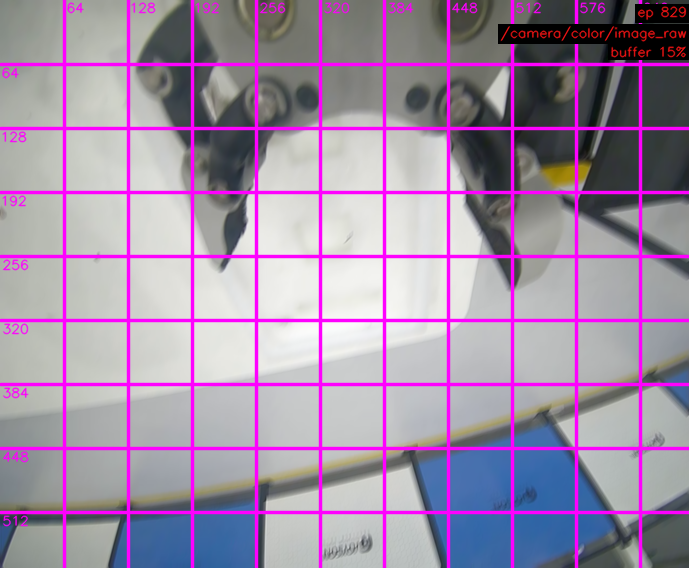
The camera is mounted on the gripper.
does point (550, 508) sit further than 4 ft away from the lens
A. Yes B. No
A. Yes
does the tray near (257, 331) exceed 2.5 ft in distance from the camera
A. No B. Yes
A. No
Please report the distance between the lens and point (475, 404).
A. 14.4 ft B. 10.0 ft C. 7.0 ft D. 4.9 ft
C. 7.0 ft
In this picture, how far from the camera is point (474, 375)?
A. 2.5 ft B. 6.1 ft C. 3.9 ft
B. 6.1 ft
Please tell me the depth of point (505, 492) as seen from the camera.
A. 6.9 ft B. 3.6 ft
A. 6.9 ft
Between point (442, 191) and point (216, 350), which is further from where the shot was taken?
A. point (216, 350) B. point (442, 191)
A. point (216, 350)
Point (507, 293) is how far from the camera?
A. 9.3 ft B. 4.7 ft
B. 4.7 ft
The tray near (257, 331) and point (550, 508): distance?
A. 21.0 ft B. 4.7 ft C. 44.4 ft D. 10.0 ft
D. 10.0 ft
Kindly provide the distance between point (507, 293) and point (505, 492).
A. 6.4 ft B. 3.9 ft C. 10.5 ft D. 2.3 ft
A. 6.4 ft
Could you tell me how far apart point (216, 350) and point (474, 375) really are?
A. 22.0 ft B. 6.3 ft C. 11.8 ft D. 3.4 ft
B. 6.3 ft
